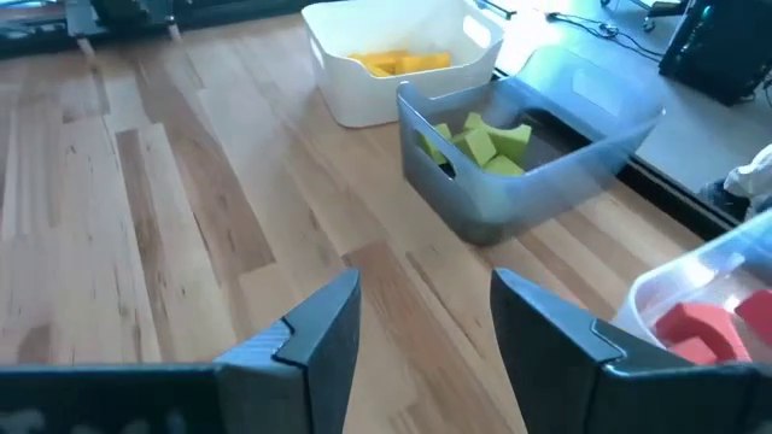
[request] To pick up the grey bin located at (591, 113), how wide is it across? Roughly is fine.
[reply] 9 inches
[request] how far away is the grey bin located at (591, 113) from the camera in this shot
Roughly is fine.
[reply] 15 inches
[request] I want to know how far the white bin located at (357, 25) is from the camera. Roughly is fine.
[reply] 18 inches
